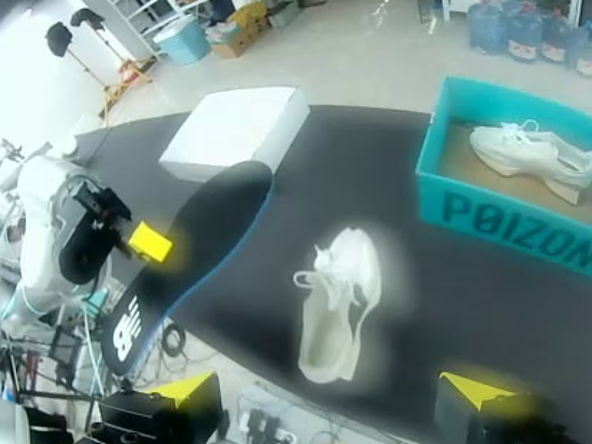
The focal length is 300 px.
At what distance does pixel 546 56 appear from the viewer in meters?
1.485

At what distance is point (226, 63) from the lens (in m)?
3.046

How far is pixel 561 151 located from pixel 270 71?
8.502 feet

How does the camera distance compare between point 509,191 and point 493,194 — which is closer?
point 493,194

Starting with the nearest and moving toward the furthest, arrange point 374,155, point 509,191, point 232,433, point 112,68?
1. point 509,191
2. point 374,155
3. point 232,433
4. point 112,68

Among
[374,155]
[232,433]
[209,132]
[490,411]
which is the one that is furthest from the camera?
[232,433]

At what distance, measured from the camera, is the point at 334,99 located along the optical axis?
6.652ft

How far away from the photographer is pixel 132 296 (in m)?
0.259

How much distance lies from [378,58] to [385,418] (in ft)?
7.908

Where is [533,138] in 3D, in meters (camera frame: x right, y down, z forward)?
(0.459, -0.190, 0.451)

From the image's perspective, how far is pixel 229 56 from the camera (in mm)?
3085

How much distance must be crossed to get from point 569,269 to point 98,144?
215.8cm

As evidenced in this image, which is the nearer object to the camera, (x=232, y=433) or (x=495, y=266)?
(x=495, y=266)

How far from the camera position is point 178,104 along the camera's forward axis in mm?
3012

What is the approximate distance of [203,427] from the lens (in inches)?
3.22

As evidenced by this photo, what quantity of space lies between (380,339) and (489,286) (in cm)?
22.7

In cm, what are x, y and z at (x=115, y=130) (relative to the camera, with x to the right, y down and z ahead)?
(-105.1, -56.7, 148.8)

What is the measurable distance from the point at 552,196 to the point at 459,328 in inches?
14.13

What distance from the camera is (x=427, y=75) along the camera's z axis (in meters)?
1.829

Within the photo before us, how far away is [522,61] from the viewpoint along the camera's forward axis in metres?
1.580

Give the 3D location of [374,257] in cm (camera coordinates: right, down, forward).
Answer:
(14.1, 6.4, 53.4)

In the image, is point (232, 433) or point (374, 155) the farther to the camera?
point (232, 433)

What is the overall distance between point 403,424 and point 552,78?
2.436m
